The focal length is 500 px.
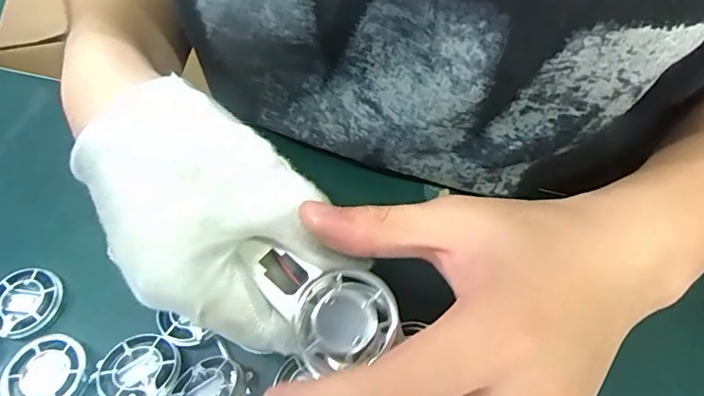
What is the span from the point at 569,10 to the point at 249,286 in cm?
15.9

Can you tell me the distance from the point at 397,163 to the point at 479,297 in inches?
5.96

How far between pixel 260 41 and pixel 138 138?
0.084m

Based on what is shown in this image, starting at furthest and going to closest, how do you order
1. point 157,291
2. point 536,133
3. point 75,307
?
point 75,307 → point 536,133 → point 157,291

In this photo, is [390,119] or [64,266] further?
[64,266]

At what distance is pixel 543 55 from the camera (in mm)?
205

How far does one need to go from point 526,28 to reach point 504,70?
0.021m

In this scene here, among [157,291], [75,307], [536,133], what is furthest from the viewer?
[75,307]

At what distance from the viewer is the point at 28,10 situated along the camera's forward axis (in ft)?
3.186

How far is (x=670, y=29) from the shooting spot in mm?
190

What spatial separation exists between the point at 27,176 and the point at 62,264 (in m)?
0.082

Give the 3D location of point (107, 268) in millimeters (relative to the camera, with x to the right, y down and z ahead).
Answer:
(-146, 42, 302)

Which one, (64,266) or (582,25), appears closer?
(582,25)

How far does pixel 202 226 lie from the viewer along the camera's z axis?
183 millimetres

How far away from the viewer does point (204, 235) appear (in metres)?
0.182

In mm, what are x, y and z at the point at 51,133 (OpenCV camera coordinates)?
(-217, -47, 363)

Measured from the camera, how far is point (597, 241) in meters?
0.189

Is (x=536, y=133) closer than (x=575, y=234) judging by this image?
No

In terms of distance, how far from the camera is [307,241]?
7.67 inches

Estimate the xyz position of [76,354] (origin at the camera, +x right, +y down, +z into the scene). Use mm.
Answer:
(-144, 82, 265)

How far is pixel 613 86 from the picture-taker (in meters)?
0.216

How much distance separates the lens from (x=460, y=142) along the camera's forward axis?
270 millimetres

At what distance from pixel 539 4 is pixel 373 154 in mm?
131
